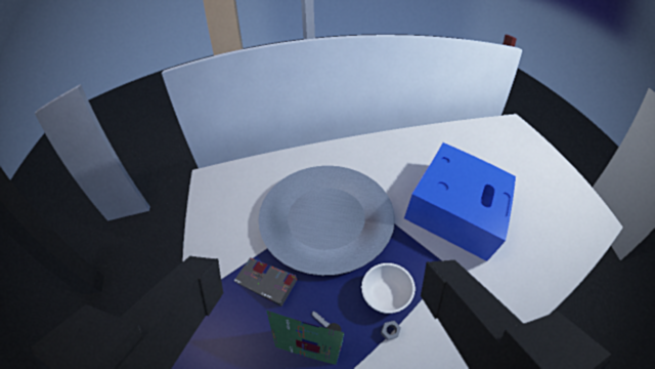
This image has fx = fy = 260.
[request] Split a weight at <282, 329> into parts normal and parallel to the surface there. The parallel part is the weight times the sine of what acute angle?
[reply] approximately 74 deg
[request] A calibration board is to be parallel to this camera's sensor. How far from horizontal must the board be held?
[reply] approximately 44 deg
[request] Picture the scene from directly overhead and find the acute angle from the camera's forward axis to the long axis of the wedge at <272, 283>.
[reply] approximately 64 deg
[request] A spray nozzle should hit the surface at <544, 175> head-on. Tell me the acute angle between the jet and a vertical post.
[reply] approximately 0 deg
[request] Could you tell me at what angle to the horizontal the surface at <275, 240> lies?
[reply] approximately 15 deg
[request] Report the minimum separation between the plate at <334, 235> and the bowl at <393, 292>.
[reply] approximately 1.7 cm
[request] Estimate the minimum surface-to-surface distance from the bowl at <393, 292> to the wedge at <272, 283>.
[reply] approximately 10.6 cm
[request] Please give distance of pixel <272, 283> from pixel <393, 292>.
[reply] approximately 19.5 cm
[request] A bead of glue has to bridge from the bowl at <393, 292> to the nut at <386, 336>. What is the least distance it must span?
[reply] approximately 1.3 cm
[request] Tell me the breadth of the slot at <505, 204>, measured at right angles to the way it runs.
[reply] approximately 1.8 cm
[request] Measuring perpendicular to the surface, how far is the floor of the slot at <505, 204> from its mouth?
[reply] approximately 0.4 cm
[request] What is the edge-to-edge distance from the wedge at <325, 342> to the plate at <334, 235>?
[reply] approximately 9.6 cm
